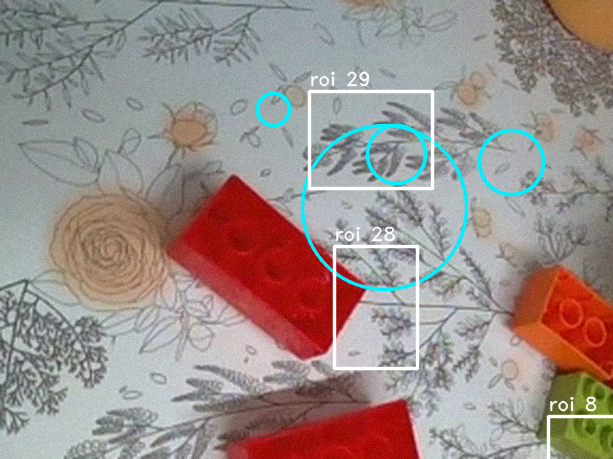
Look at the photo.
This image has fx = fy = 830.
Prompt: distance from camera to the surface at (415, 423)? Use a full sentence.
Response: Judging by eye, the surface at (415, 423) is 32.8 cm from the camera.

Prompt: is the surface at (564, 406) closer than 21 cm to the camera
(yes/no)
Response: no

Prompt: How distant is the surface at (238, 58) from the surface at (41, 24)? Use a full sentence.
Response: In the real scene, the surface at (41, 24) and the surface at (238, 58) are separated by 7.1 cm, point to point.

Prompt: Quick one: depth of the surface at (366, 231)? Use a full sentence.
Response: Relative to the camera, the surface at (366, 231) sits at a depth of 34.2 cm.

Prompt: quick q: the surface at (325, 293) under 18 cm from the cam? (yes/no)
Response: no

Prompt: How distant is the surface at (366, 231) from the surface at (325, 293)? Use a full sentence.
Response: The distance from the surface at (325, 293) to the surface at (366, 231) is 4.9 cm.

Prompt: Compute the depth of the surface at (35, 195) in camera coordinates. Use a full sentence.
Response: Seen from the camera, the surface at (35, 195) lies at a depth of 29.1 cm.

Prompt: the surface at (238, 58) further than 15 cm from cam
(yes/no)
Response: yes

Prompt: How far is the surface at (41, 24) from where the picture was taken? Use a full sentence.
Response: The surface at (41, 24) lies at roughly 30.7 cm from the camera.

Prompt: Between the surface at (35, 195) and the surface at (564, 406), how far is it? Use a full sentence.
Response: The surface at (564, 406) and the surface at (35, 195) are 22.2 cm apart.

